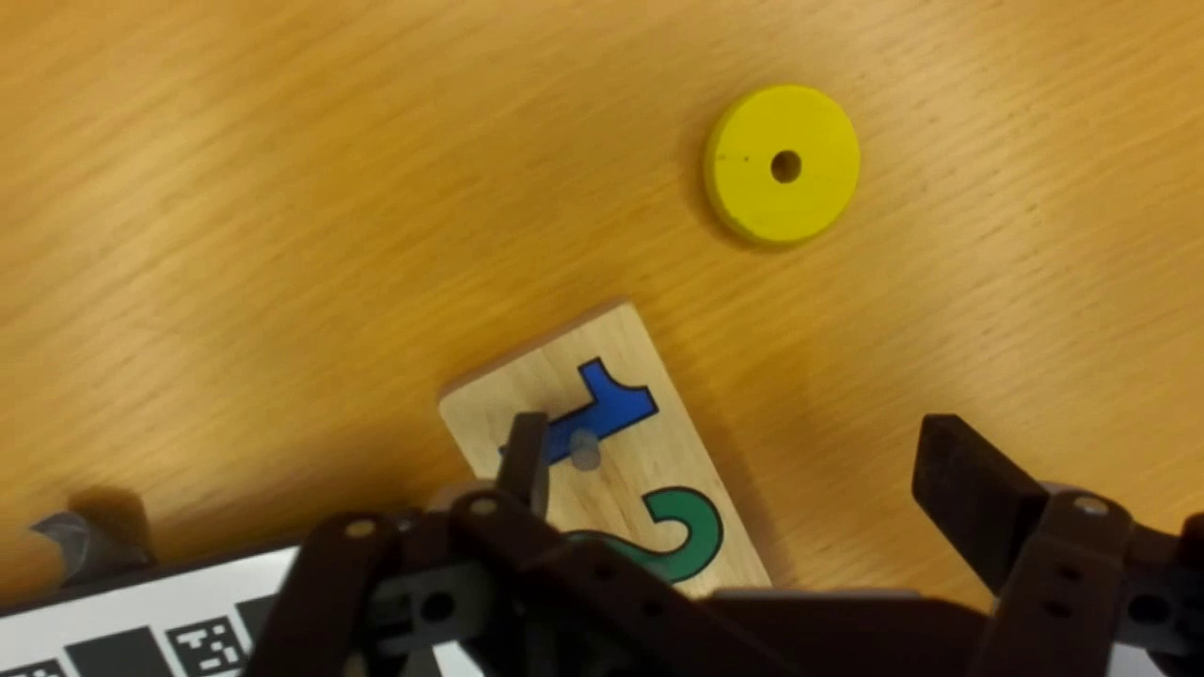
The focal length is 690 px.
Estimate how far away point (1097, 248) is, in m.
0.19
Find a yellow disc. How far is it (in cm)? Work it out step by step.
Location: (784, 153)
Edge pixels: (782, 86), (782, 243)
Span in the image = 243 - 86 = 157 px
Real span: about 3.6 cm
Depth = focal length * real span / span in the image = 690 * 3.6 / 157 = 15.8 cm
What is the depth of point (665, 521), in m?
0.18
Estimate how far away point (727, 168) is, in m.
0.16
